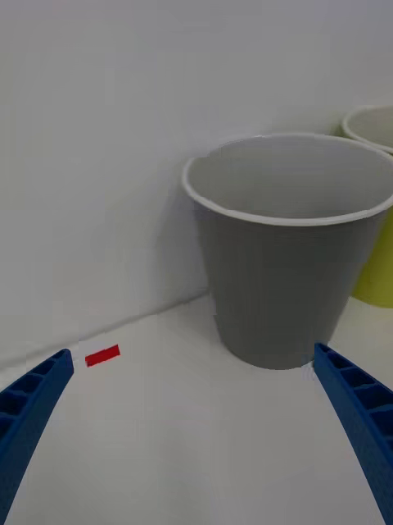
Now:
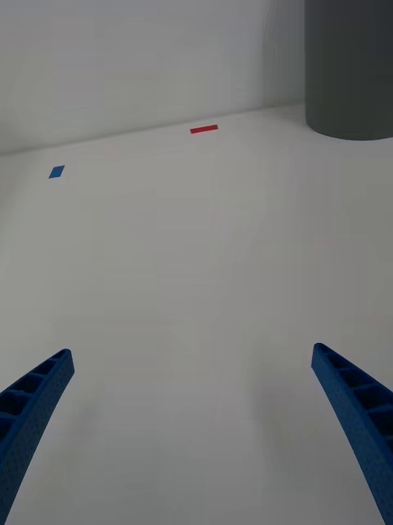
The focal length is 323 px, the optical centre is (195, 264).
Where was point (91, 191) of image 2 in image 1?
out of view
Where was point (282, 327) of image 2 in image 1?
out of view
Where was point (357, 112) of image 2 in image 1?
[274, 351]
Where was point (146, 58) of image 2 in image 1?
[12, 301]
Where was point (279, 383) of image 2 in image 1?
out of view
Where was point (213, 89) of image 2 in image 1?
[104, 308]
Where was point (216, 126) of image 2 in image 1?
[117, 348]
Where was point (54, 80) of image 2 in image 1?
out of view
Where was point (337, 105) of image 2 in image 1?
[253, 344]
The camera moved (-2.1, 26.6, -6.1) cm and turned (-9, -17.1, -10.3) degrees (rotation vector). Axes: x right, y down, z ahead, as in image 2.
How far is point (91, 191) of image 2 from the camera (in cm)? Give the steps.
Match in image 1: out of view, so can't triangulate
Depth ≈ 44.5 cm
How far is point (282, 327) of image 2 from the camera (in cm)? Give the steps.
Match in image 1: out of view, so can't triangulate
Depth ≈ 24.2 cm
